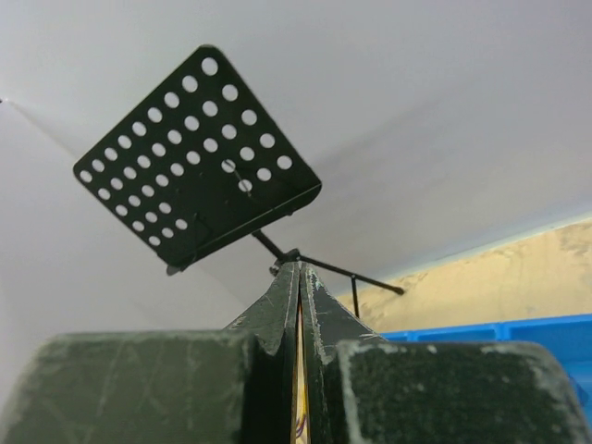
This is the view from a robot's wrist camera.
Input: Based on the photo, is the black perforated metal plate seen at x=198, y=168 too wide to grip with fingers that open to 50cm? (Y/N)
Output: N.
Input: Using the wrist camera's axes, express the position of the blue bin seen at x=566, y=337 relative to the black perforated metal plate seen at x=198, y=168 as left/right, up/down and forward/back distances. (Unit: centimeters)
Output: right by 56.6, down by 26.1, back by 7.3
